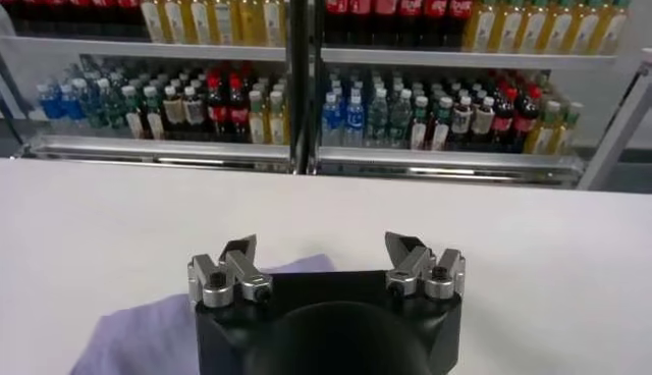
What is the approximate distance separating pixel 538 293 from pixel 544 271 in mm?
25

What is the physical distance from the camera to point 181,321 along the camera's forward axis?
0.686ft

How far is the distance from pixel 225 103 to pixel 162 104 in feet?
0.783

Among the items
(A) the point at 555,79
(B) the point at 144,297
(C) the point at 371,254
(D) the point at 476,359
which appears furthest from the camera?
(A) the point at 555,79

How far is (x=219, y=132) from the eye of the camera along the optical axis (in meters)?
1.181

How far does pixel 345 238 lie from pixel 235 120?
3.245 ft

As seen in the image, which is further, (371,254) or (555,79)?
(555,79)

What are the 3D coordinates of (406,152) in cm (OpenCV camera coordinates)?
(25.8, -13.1, 113.1)

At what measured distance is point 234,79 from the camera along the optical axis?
110.4cm

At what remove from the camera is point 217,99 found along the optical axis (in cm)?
112.2

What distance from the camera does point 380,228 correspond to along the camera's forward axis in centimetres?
28.2

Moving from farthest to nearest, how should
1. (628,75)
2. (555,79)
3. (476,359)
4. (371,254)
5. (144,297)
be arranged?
1. (555,79)
2. (628,75)
3. (371,254)
4. (144,297)
5. (476,359)

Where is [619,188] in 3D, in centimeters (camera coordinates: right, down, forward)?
(150.8, -1.8, 174.0)

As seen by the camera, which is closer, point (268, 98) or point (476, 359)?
point (476, 359)

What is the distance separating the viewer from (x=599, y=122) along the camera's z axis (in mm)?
1094

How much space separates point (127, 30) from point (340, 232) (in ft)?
3.675

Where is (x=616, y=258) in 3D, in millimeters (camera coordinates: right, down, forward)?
(227, 53, 264)

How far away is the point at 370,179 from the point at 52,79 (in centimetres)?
138.1

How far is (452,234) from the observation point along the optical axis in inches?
11.01

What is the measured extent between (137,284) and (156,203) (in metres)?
0.091

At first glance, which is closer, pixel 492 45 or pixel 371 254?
pixel 371 254

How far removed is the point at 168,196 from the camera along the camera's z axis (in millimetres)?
310

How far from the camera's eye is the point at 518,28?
978 millimetres
